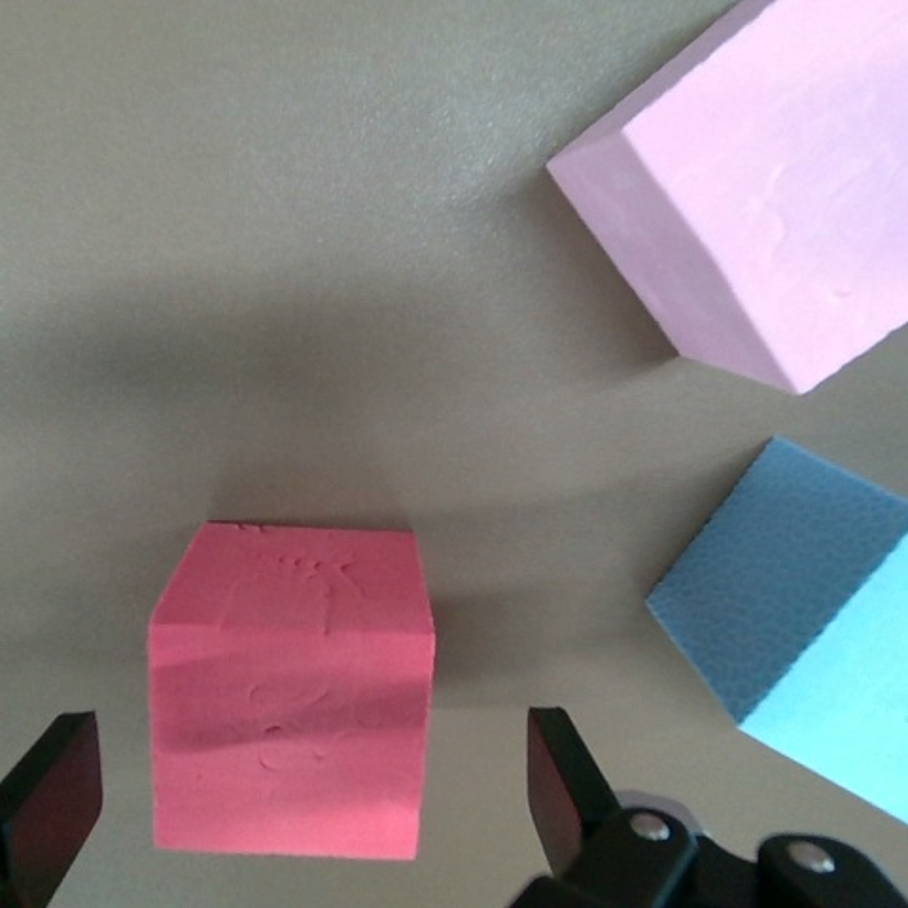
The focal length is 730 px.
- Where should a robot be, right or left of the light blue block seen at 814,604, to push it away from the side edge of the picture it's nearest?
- right
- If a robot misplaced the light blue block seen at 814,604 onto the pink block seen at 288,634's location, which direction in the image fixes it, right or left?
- right
